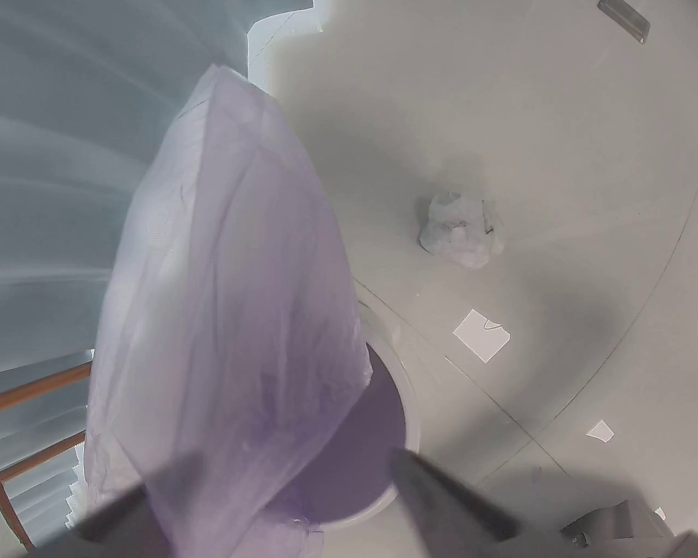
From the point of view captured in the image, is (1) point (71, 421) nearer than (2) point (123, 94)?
No

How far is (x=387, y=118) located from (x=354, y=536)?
0.737 m

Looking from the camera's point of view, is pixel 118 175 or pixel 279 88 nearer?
pixel 118 175

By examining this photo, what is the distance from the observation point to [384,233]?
412mm

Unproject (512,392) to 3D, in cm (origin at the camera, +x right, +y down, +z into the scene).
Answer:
(25.2, 16.1, 37.7)

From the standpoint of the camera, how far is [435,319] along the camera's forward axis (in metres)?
0.400

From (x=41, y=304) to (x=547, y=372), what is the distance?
2.767 ft

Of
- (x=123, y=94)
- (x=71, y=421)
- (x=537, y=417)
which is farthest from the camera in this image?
(x=71, y=421)

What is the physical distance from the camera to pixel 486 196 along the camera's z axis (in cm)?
38.5

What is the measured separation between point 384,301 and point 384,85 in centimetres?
33.4

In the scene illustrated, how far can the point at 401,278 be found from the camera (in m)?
0.409

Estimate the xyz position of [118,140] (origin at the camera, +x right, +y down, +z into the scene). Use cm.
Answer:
(-29.2, -19.8, 27.9)

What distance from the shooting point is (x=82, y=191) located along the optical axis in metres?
0.317

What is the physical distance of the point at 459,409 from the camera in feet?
1.282

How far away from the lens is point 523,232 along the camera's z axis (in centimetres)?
37.6

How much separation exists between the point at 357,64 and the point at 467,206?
12.04 inches

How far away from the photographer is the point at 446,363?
1.301 feet

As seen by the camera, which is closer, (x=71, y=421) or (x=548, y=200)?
(x=548, y=200)

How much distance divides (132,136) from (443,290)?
49.1 cm

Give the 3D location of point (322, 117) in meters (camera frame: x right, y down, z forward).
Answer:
(-0.035, -0.260, 0.424)

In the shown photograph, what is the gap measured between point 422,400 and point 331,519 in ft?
0.803

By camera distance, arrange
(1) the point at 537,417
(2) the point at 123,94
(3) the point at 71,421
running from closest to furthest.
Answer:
(2) the point at 123,94 → (1) the point at 537,417 → (3) the point at 71,421

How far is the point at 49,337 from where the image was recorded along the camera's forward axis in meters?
0.311
